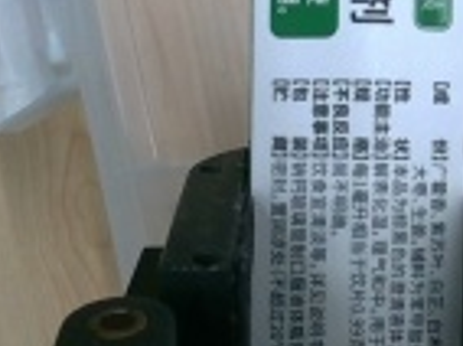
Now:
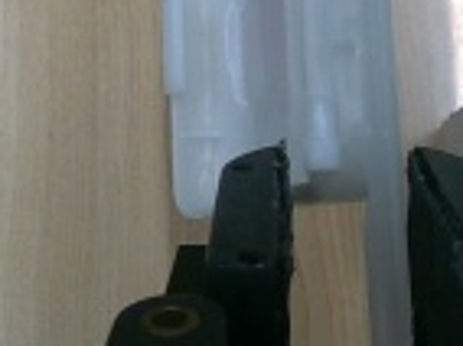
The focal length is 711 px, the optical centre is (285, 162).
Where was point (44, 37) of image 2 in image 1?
out of view
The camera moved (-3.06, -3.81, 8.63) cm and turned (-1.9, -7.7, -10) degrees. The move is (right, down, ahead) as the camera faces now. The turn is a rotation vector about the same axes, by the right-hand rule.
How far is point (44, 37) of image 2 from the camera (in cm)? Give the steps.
In image 1: out of view, so can't triangulate
Depth ≈ 19.4 cm
